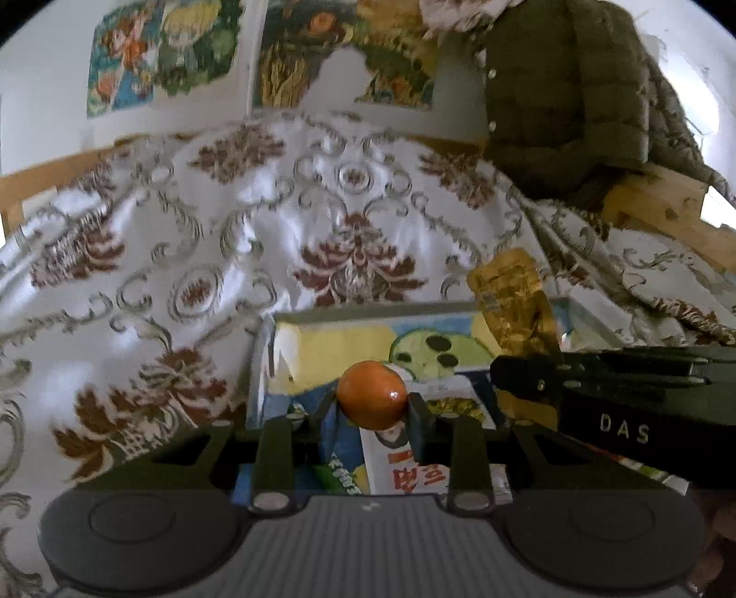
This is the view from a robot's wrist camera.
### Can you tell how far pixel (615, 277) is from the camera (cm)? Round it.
42

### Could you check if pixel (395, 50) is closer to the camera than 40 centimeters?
No.

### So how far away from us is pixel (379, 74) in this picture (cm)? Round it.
81

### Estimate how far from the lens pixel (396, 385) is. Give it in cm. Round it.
15

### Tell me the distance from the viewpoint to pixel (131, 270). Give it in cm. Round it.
32

